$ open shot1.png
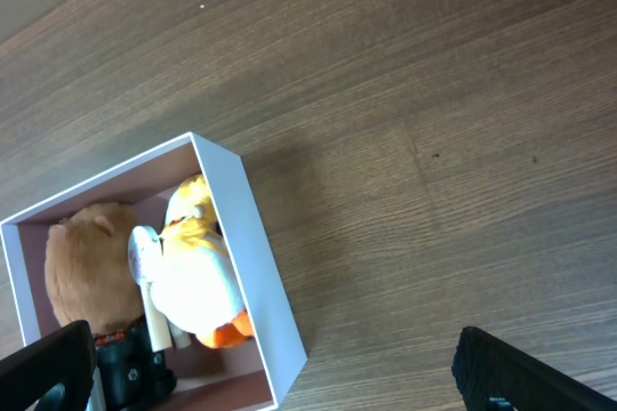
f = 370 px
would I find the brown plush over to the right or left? Left.
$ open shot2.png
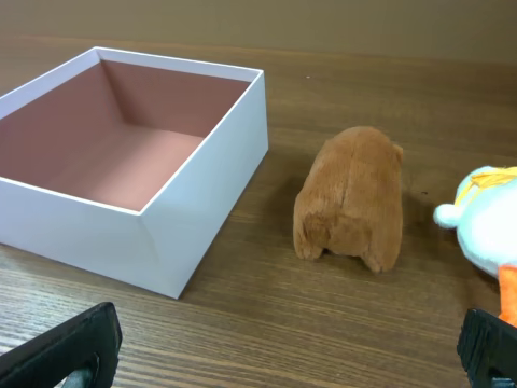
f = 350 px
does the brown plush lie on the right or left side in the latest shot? Right.
